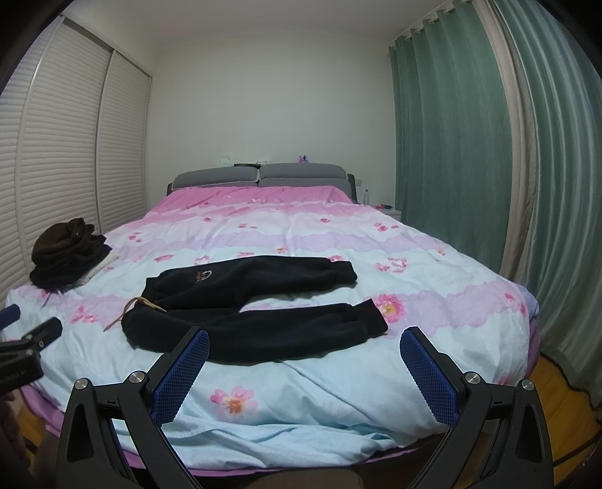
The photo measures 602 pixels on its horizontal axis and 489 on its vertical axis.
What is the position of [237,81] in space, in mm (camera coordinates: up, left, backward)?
(2005, 750, -1977)

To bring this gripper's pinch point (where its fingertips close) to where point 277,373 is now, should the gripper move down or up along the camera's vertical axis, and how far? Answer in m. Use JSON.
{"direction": "down", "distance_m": 0.120}

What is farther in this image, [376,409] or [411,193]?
[411,193]

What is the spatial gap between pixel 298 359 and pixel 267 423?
0.350 ft

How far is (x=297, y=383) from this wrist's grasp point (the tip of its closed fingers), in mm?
192

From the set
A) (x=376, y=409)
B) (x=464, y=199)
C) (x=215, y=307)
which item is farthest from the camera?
(x=464, y=199)

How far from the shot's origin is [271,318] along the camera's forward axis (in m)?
0.377

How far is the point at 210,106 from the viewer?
80.28 inches

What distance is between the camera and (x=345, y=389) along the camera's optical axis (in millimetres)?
264

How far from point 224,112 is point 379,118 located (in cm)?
177.1

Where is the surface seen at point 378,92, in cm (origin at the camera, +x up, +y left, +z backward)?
(194.8, -88.1, -210.6)

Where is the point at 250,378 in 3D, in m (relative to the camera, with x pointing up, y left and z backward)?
(-0.162, 0.072, -0.274)

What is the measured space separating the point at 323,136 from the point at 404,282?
2.272 meters

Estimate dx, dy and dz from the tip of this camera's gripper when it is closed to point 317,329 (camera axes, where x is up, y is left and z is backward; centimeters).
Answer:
(-8.1, -2.1, -23.5)

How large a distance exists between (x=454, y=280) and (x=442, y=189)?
1584mm

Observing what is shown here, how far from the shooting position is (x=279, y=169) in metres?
2.213

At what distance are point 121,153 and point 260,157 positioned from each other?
1.511 m

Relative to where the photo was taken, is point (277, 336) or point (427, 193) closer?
point (277, 336)

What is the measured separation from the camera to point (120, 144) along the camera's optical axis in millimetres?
1489

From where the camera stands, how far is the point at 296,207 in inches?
51.76

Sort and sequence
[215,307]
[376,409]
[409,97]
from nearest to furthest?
[376,409] < [215,307] < [409,97]

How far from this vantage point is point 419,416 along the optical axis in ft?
0.727

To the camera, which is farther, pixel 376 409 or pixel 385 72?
pixel 385 72

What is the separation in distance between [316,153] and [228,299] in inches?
90.23

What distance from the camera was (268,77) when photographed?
2003 mm

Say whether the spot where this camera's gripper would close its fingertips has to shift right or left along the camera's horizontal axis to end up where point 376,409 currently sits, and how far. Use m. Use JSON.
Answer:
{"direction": "right", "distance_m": 0.092}

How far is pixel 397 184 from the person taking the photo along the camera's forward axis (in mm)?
2458
